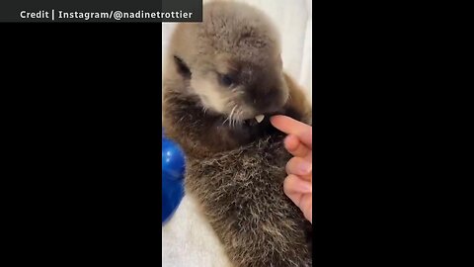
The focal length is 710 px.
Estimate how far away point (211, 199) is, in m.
0.79
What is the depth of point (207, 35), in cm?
73.8
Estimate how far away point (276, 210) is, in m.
0.79
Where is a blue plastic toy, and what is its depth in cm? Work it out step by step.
Position in the image: (171, 177)
Edge pixels: (163, 132), (165, 222)
Apparent size = sqrt((165 - 163)^2 + (222 - 132)^2) = 90 px
Physical size ≈ 9.5 cm
Depth = focal length * physical size / apparent size = 710 * 9.5 / 90 = 74.9 cm
